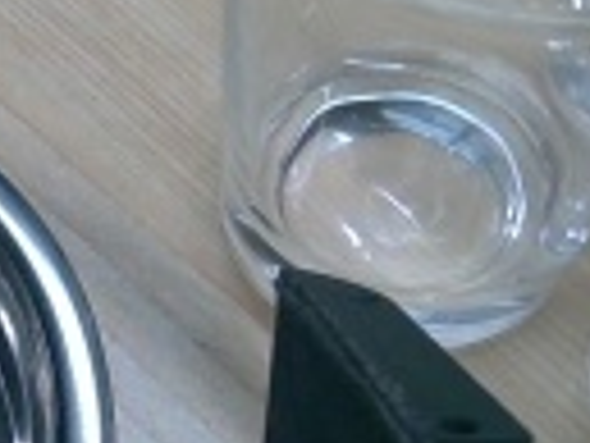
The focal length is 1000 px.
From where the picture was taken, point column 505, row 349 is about 7.4 inches away.
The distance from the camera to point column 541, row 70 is 4.9 inches.
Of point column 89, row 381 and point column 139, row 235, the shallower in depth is point column 89, row 381.
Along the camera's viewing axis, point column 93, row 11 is 9.0 inches out.
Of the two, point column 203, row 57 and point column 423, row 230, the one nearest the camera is point column 423, row 230.
